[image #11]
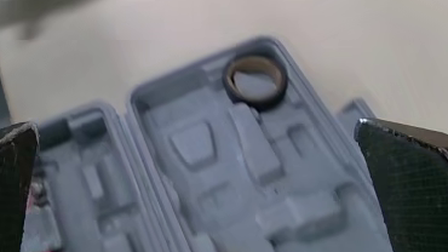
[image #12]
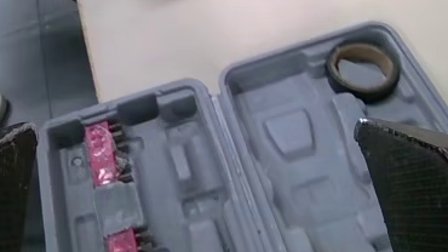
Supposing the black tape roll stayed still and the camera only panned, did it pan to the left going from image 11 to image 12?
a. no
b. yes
b
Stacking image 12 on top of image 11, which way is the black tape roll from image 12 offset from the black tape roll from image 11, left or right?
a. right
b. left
a
